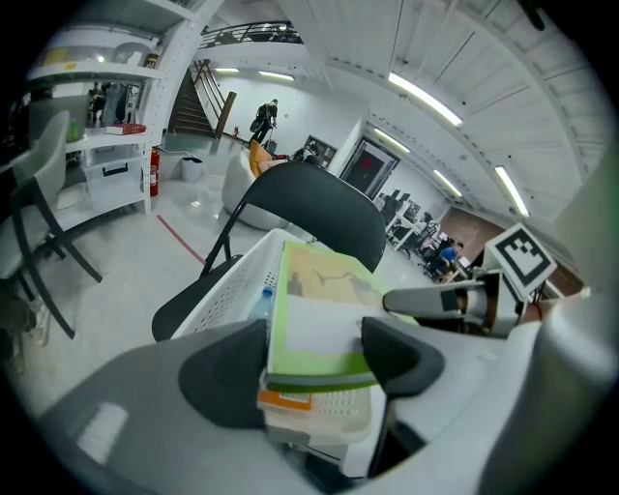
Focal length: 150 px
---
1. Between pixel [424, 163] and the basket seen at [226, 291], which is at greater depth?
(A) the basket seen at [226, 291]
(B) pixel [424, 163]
B
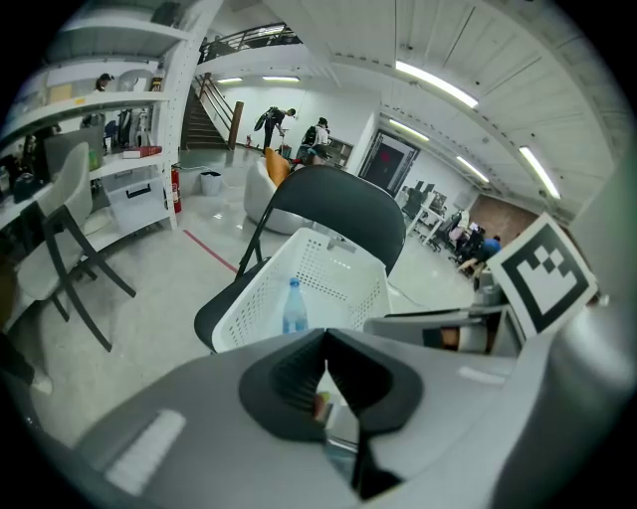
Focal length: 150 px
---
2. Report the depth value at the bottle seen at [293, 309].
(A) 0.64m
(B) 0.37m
B
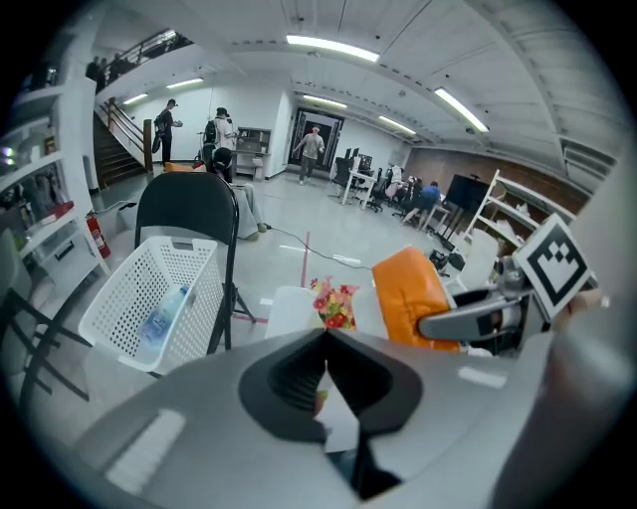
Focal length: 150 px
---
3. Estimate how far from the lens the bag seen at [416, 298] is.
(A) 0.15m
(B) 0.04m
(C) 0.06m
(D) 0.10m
A
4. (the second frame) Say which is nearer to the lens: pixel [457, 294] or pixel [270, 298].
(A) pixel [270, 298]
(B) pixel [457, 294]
A
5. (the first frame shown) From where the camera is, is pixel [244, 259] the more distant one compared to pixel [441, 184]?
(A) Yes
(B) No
B
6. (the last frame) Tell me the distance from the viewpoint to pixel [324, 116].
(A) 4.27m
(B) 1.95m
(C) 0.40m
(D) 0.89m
A
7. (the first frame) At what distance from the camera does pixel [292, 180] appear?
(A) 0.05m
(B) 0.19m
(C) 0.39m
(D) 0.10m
C
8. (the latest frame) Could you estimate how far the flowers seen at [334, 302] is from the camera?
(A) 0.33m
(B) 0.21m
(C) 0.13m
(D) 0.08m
A
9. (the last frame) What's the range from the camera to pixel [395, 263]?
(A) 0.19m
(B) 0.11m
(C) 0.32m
A
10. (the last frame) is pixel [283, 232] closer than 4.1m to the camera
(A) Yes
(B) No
A
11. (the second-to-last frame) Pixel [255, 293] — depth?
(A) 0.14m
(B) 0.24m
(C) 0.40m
B
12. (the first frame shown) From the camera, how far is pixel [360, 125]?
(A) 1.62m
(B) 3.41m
B
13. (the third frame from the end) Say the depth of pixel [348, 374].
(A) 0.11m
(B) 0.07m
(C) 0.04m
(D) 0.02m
B
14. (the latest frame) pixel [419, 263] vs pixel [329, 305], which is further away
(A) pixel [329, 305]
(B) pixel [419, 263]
A
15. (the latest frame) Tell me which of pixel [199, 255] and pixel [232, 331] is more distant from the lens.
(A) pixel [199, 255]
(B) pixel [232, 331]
B
